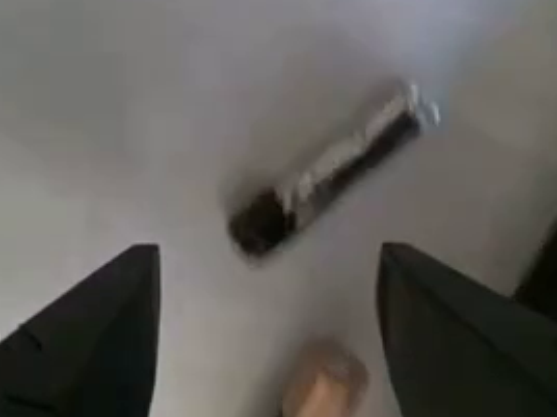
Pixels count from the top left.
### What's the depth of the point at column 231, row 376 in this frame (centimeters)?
16.2 centimeters

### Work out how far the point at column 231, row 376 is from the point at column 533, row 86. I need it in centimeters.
9.3 centimeters

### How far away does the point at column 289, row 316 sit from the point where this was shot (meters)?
0.157 meters

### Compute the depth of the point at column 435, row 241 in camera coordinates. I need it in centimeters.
15.4 centimeters

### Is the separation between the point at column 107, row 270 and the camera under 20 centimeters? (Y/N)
Y

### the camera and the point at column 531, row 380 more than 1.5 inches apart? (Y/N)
Y

